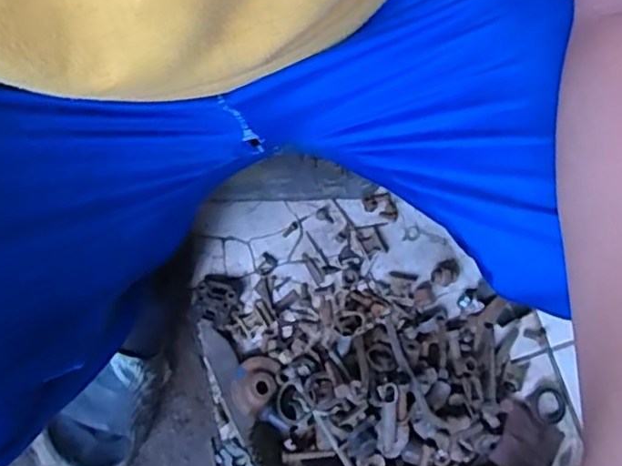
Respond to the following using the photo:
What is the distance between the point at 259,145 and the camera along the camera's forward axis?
18.17 inches

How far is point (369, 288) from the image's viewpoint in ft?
2.629

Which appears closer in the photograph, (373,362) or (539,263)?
(539,263)

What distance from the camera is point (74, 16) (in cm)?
28.4

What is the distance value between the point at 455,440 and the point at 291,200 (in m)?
0.344

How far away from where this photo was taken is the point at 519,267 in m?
0.390

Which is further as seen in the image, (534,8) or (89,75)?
(534,8)

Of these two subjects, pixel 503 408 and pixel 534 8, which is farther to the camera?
pixel 503 408

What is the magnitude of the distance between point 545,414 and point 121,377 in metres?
0.477

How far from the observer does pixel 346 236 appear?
81.8cm

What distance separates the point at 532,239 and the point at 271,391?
1.559 ft

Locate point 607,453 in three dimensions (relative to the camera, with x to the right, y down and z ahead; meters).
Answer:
(0.108, 0.080, 0.232)

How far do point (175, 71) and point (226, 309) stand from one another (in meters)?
0.497

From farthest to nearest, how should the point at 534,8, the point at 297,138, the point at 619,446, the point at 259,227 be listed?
the point at 259,227, the point at 297,138, the point at 534,8, the point at 619,446

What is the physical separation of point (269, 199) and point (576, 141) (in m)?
0.577

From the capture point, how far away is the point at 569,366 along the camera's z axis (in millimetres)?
754

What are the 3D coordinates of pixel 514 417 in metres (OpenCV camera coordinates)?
(0.231, 0.209, 0.733)

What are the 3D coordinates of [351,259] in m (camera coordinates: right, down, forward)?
(0.052, 0.033, 0.812)

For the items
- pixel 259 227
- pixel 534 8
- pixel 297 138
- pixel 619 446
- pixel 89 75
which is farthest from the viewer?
pixel 259 227

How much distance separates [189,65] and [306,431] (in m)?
0.533

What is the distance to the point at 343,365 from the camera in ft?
2.483

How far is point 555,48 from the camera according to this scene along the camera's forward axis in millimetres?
347

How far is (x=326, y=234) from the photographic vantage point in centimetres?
82.3
